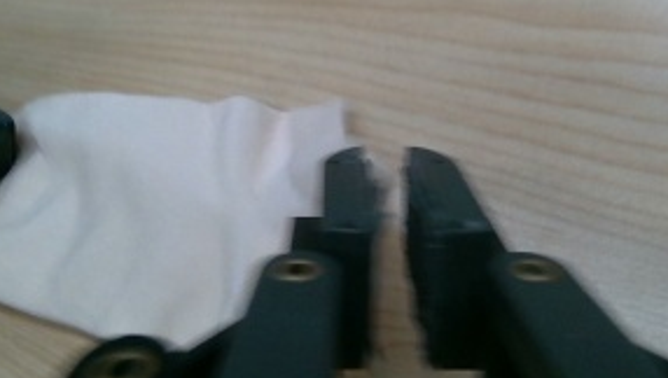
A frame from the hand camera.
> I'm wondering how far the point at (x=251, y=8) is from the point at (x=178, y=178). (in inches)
3.3
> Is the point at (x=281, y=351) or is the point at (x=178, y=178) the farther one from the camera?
point at (x=178, y=178)
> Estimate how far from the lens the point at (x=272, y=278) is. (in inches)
2.8
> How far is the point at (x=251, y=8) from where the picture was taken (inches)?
8.0
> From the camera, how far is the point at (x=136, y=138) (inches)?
6.8
